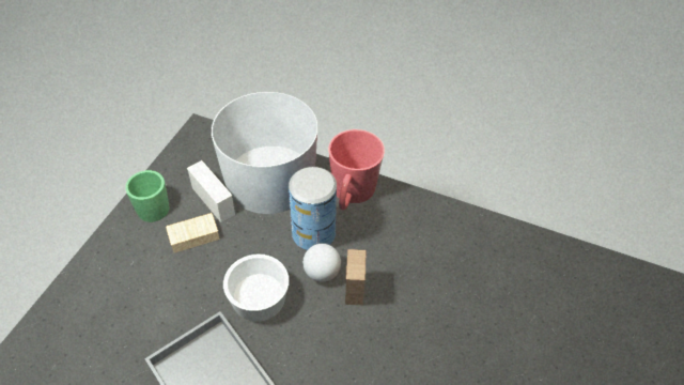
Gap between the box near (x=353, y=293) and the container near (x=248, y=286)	0.079 metres
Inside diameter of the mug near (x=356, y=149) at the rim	0.079 metres
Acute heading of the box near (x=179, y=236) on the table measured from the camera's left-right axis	22°
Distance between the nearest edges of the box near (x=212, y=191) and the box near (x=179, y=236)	0.008 metres
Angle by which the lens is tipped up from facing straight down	39°
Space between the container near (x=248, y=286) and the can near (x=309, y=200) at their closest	0.057 metres
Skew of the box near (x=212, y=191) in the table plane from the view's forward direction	40°
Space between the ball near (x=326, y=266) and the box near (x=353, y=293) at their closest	0.009 metres
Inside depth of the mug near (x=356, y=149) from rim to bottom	0.085 metres
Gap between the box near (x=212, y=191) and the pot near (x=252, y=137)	0.010 metres
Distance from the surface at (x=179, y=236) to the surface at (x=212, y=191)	0.082 metres
